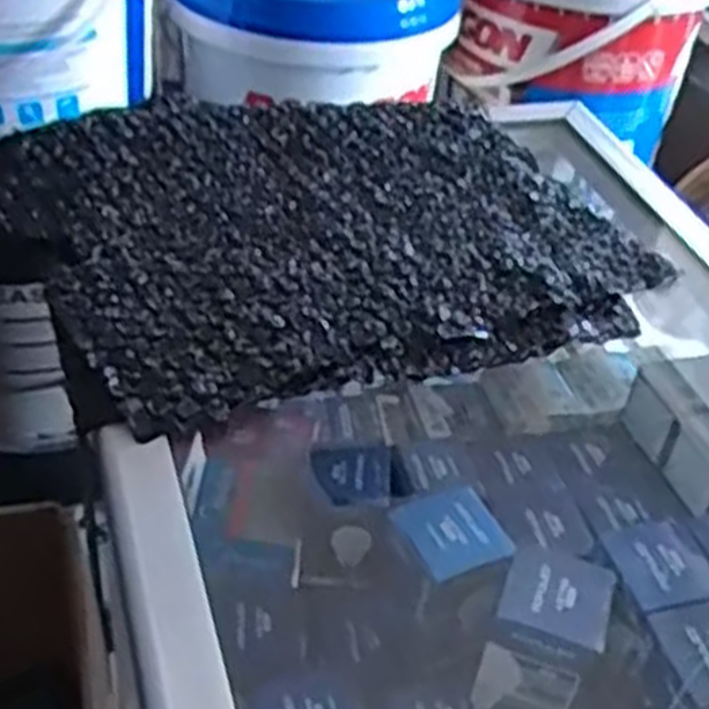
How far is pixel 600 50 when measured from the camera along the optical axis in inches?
45.24

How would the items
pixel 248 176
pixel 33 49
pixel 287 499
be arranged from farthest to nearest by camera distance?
pixel 33 49, pixel 248 176, pixel 287 499

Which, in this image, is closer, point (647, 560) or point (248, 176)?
point (647, 560)

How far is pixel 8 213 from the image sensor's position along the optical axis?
0.60 meters

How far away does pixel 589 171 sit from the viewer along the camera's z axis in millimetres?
819

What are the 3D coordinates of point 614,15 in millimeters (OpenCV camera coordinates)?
(279, -363, 1121)

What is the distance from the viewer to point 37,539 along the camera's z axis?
842 millimetres

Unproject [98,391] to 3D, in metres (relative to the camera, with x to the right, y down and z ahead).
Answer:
(-0.120, 0.017, 0.488)

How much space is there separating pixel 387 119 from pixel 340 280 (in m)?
0.20

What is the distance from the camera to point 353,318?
0.55 meters

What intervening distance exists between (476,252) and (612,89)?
67.3 cm

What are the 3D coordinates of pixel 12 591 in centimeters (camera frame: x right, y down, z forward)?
(-28.8, 20.1, 87.8)

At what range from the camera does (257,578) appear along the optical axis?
59.1 cm

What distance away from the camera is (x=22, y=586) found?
2.878 feet

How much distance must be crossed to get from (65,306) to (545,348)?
252mm

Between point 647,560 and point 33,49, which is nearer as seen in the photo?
point 647,560

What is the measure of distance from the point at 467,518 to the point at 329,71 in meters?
0.61

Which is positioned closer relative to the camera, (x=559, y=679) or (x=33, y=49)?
(x=559, y=679)

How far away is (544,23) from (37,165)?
69.4 centimetres

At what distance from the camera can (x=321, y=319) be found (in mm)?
547

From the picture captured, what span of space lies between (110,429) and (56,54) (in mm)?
516

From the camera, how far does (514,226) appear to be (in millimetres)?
649

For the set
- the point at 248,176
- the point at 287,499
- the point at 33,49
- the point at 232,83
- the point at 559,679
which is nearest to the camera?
the point at 559,679
